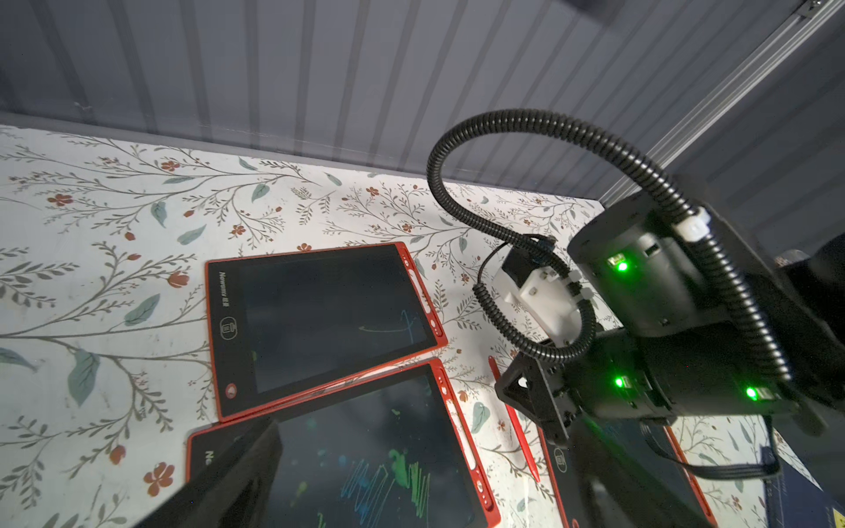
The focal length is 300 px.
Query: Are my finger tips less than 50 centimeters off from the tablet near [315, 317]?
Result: yes
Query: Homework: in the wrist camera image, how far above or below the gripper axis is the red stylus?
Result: Shift 20.0 centimeters down to line up.
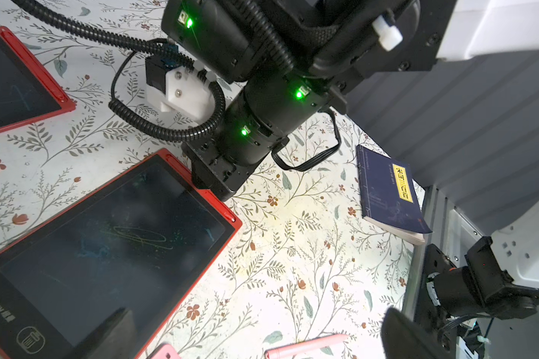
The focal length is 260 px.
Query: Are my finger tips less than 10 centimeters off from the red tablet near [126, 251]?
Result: no
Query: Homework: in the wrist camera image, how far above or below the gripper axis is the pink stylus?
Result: Shift 21.4 centimeters down to line up.
